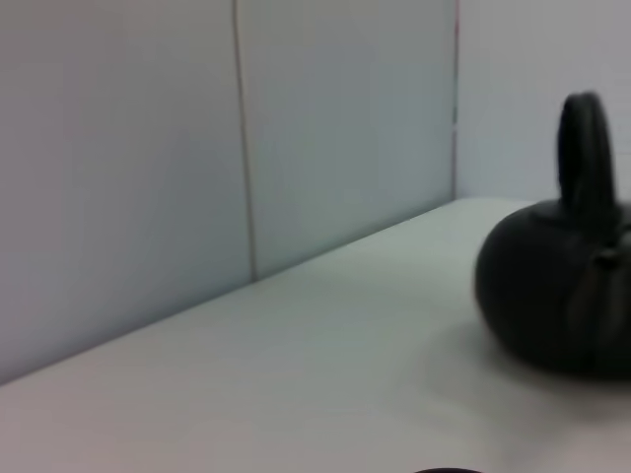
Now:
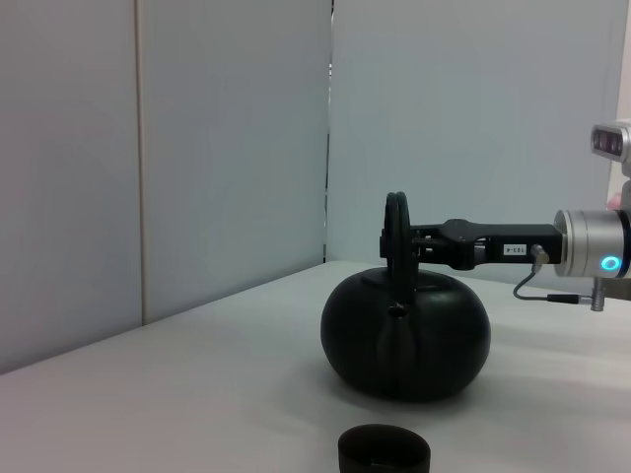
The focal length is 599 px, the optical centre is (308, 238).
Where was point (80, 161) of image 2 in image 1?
[168, 91]
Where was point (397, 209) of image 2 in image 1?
[589, 115]
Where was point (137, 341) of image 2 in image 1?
[248, 300]
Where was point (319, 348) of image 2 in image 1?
[469, 309]
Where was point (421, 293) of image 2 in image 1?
[628, 231]
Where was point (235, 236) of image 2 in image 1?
[351, 174]
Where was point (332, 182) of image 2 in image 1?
[461, 105]
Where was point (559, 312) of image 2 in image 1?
out of view
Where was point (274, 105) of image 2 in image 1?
[391, 13]
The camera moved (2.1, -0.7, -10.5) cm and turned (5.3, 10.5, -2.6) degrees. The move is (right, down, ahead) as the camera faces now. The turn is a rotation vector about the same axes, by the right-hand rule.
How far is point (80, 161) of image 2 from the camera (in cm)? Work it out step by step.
In image 1: (168, 91)
Lens distortion: small
With the camera's turn undone = (168, 91) rotated by (-5.3, -10.5, 2.6) degrees = (56, 133)
Shift in y = 133 - 161 = -28 px
Pixels from centre = 133 - 238 = -105 px
Depth = (focal length * move down - pixels from centre * move ahead) / shift = (599 * (-0.7) - (-105) * (-10.5)) / (-28) = (-419.3 - 1102.5) / (-28) = -1521.8 / (-28) = 54.4 cm
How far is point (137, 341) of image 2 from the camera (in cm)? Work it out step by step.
In image 1: (248, 300)
Lens distortion: small
With the camera's turn undone = (248, 300) rotated by (-5.3, -10.5, 2.6) degrees = (128, 355)
Shift in y = 355 - 341 = 14 px
Pixels from centre = 355 - 238 = 117 px
Depth = (focal length * move down - pixels from centre * move ahead) / shift = (599 * (-0.7) - 117 * (-10.5)) / 14 = (-419.3 - (-1228.5)) / 14 = 809.2 / 14 = 57.8 cm
